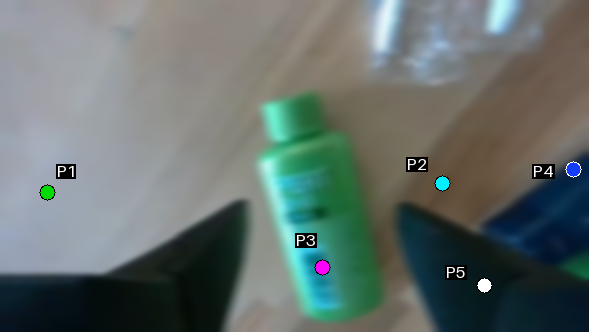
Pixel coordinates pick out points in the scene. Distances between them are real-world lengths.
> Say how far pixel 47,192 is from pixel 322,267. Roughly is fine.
About 134 mm.
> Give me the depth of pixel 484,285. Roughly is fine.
About 64 mm.
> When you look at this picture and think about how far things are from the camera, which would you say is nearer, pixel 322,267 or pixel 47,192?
Pixel 322,267.
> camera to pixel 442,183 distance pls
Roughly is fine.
About 137 mm.
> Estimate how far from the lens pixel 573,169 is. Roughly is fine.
About 121 mm.
